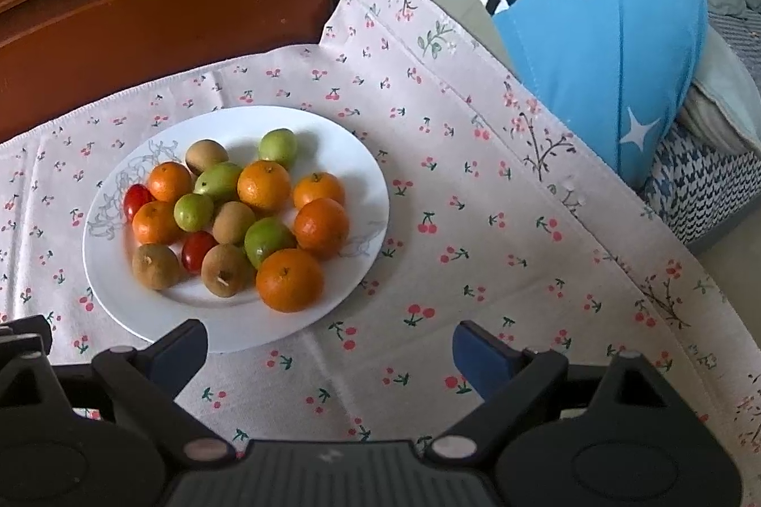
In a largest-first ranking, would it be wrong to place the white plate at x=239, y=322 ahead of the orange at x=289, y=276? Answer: no
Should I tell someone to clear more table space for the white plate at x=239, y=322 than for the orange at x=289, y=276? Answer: yes
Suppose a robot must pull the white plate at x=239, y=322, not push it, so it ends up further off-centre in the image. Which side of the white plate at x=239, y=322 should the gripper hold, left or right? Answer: left
